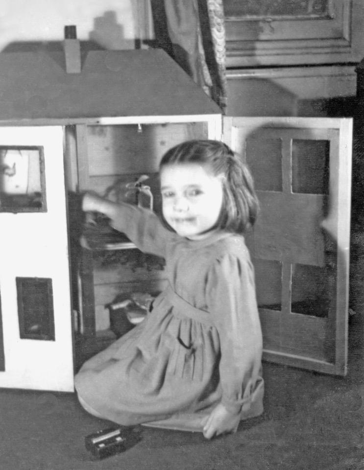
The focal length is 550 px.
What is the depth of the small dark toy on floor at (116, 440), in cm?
128.3
